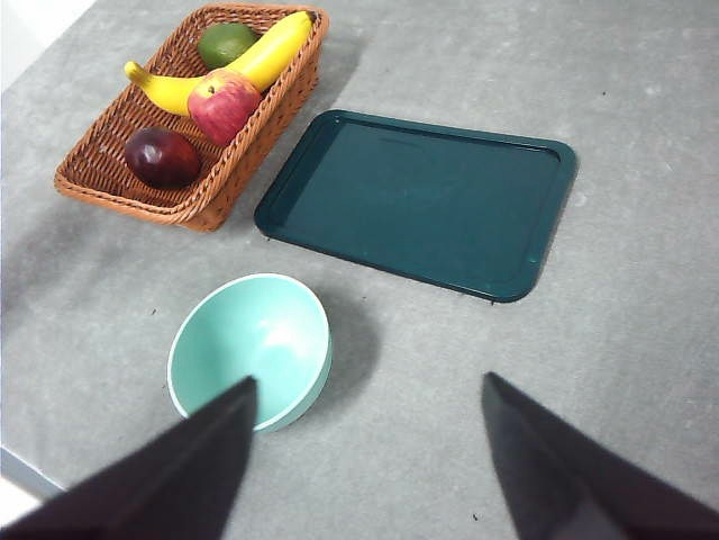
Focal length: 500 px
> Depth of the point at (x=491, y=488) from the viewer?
Looks like 0.324 meters.
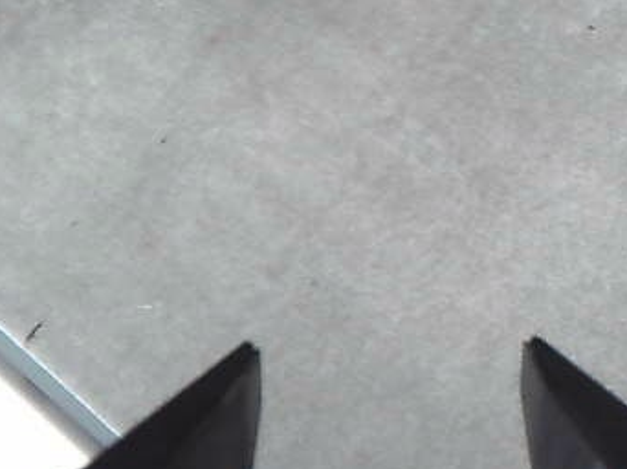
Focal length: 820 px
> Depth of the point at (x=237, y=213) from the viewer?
Looks like 0.333 meters.
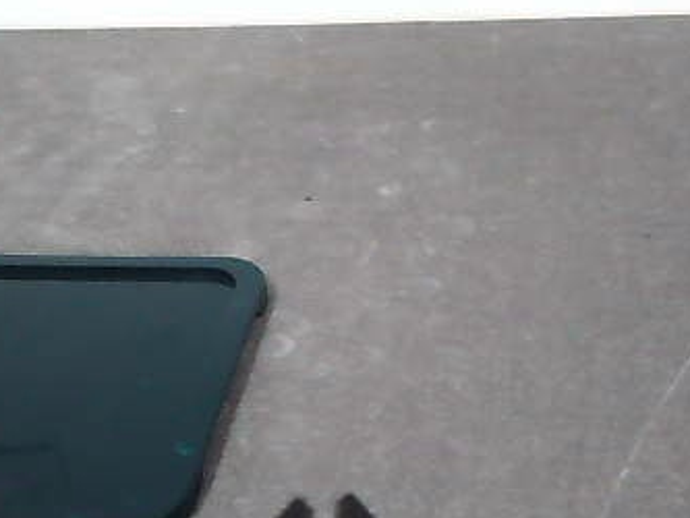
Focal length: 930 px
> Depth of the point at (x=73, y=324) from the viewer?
Looks like 0.372 meters.
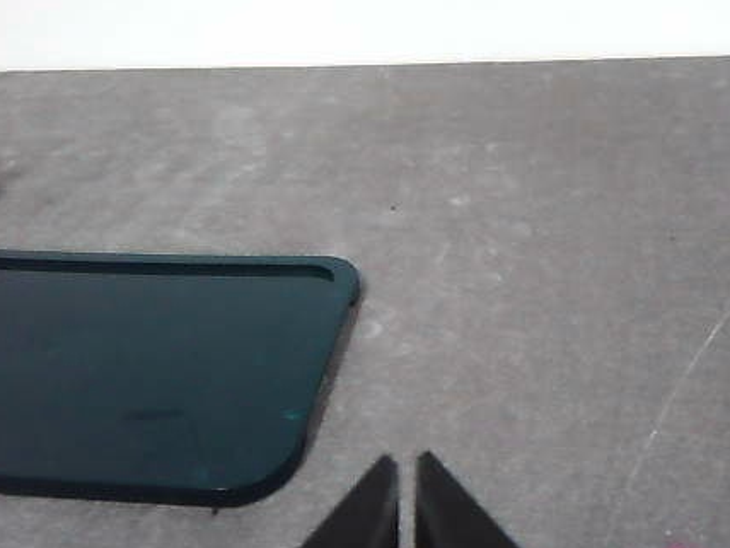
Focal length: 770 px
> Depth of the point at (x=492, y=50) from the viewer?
Looks like 0.686 meters.
